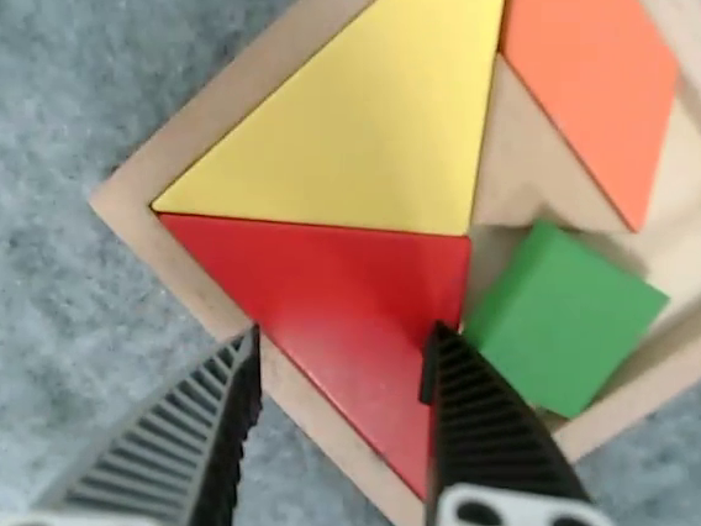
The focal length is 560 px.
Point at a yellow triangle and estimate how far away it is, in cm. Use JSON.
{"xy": [360, 136], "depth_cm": 11.3}
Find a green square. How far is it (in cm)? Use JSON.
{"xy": [564, 315], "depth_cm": 12.0}
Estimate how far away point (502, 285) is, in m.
0.123
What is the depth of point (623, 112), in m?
0.110
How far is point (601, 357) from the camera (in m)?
0.123
